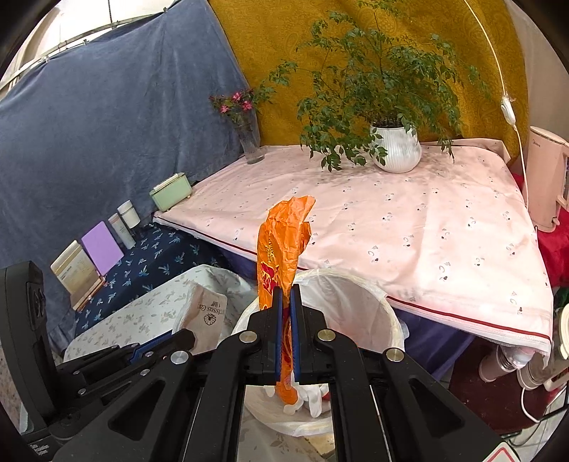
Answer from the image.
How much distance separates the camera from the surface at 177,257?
Around 81.5 cm.

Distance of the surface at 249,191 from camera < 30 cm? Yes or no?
No.

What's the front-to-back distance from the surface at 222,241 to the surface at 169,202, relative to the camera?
Around 34.9 cm.

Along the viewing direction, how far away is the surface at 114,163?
Around 77.4 cm.

